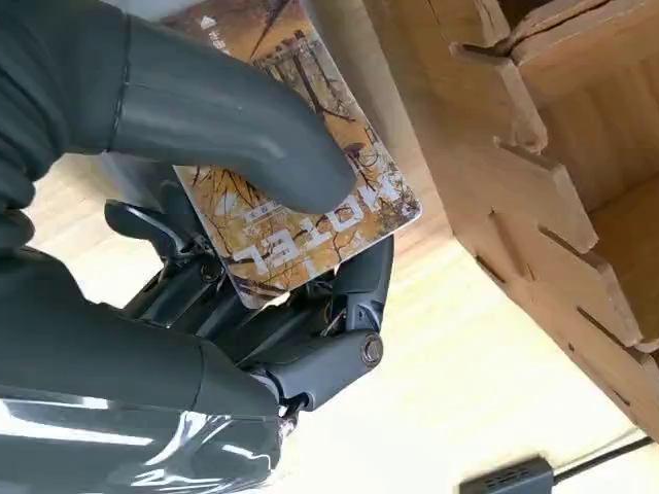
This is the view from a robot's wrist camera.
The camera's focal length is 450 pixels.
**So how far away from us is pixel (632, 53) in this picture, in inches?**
around 5.8 in

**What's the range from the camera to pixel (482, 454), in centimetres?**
around 30.8 cm

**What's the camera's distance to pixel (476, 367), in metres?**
around 0.265 m

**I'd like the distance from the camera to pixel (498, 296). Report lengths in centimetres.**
around 24.3 cm

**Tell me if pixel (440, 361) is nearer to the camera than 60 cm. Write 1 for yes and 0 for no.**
1

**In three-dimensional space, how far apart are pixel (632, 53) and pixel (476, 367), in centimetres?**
around 18.3 cm

